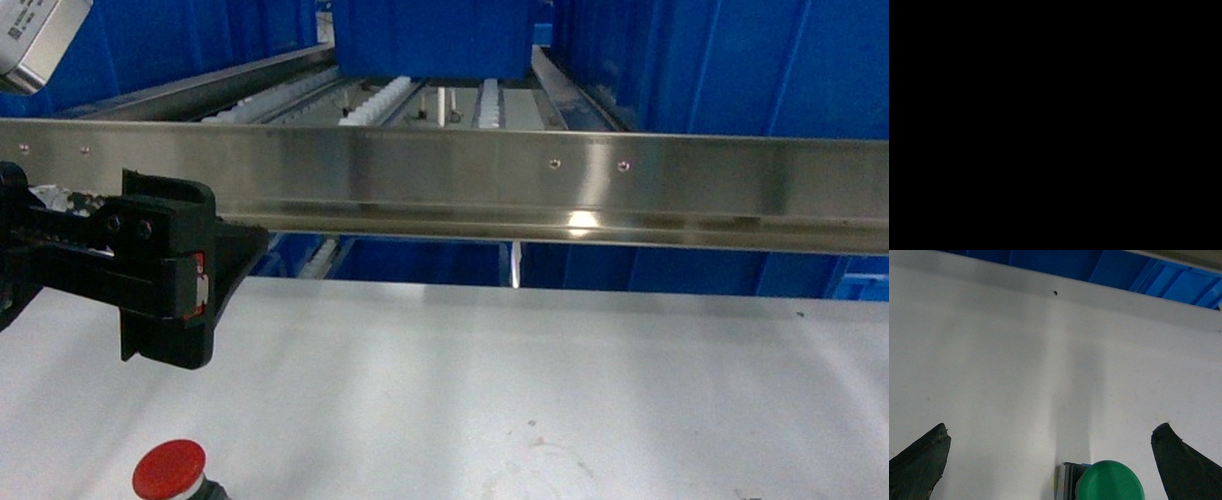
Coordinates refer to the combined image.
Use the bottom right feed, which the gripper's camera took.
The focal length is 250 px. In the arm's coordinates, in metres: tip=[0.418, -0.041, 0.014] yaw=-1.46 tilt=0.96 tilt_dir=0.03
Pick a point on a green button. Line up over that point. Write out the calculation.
Green button: at (1110, 493)
Spot straight below the gripper: (1022, 460)
Offset right in the image ~ 0.040 m
Offset up in the image ~ -0.023 m
Image right, in the arm's axes = (cos(yaw), sin(yaw)) = (cos(-1.46), sin(-1.46)) = (0.111, -0.994)
Image up, in the arm's axes = (-sin(yaw), cos(yaw)) = (0.994, 0.111)
Move = offset right * image right + offset up * image up = 0.040 * (0.111, -0.994) + (-0.023) * (0.994, 0.111) = (-0.018, -0.042) m
Target = tip + move = (0.418, -0.041) + (-0.018, -0.042) = (0.400, -0.083) m
Distance to move = sqrt((-0.018)**2 + (-0.042)**2) = 0.046 m
Lined up to begin with (within 0.02 m)? 0.046 >= 0.02, so no
